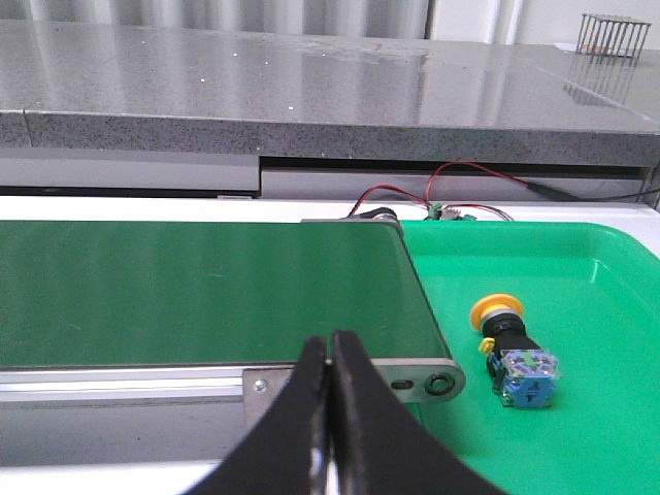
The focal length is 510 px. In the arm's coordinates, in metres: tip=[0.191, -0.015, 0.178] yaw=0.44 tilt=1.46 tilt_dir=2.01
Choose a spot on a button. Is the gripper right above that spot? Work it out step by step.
Button: at (513, 352)
Going straight down, the gripper lands: below the image
Offset right in the image ≈ 0.114 m
Offset up in the image ≈ 0.170 m
Image right, in the arm's axes = (cos(yaw), sin(yaw)) = (cos(0.44), sin(0.44)) = (0.905, 0.426)
Image up, in the arm's axes = (-sin(yaw), cos(yaw)) = (-0.426, 0.905)
Move = offset right · image right + offset up · image up = 0.114 · (0.905, 0.426) + 0.170 · (-0.426, 0.905) = (0.031, 0.202) m
New position = tip + move = (0.191, -0.015) + (0.031, 0.202) = (0.222, 0.187) m
Distance to move = √(0.031² + 0.202²) = 0.204 m
Lined up (within 0.02 m)? 0.204 ≥ 0.02, so no
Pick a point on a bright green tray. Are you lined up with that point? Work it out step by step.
Bright green tray: at (598, 279)
Going straight down, the gripper lands: below the image
Offset right in the image ≈ 0.239 m
Offset up in the image ≈ 0.303 m
Image right, in the arm's axes = (cos(yaw), sin(yaw)) = (cos(0.44), sin(0.44)) = (0.905, 0.426)
Image up, in the arm's axes = (-sin(yaw), cos(yaw)) = (-0.426, 0.905)
Move = offset right · image right + offset up · image up = 0.239 · (0.905, 0.426) + 0.303 · (-0.426, 0.905) = (0.087, 0.376) m
New position = tip + move = (0.191, -0.015) + (0.087, 0.376) = (0.278, 0.361) m
Distance to move = √(0.087² + 0.376²) = 0.386 m
Lined up (within 0.02 m)? 0.386 ≥ 0.02, so no
